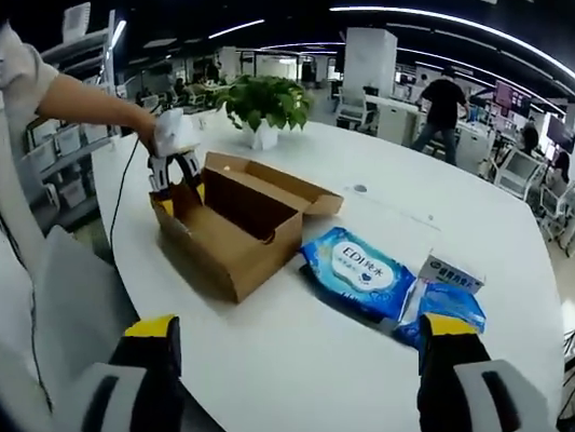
### How far off is the point at (293, 95) from whoever took this picture? Give it in feet.
2.5

### Checking: how far is the point at (113, 293) from my camera right now? Give it in feet.
1.0

### Tell me whether the point at (367, 72) is closer to the camera than the point at (296, 289). Reply YES or NO.
NO

### What's the z-distance of the point at (477, 156) from the camera? Give it in feet.
6.7

### Tell me the distance from the camera to the point at (181, 68). Give it in feet.
16.5

